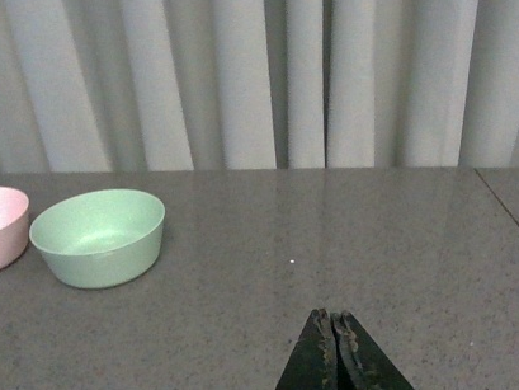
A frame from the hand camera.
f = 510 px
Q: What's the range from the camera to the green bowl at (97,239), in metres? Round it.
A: 0.50 metres.
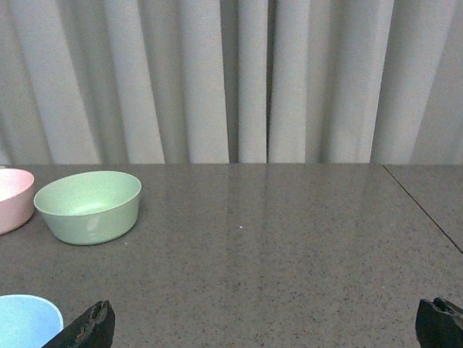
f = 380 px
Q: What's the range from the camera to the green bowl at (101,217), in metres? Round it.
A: 0.39 metres.
